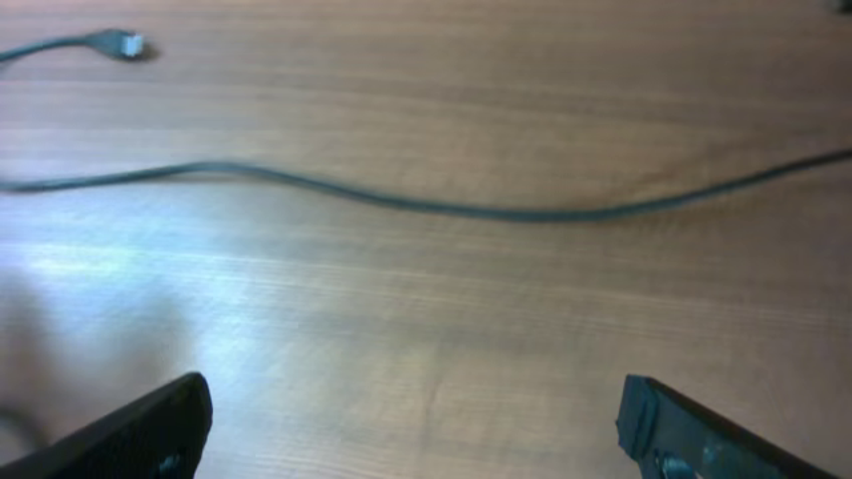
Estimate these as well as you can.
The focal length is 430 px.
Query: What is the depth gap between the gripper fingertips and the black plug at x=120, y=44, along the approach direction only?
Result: 29.4 centimeters
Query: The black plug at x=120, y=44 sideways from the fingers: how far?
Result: Left by 23.8 centimeters
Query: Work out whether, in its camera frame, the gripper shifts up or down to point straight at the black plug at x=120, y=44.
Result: Up
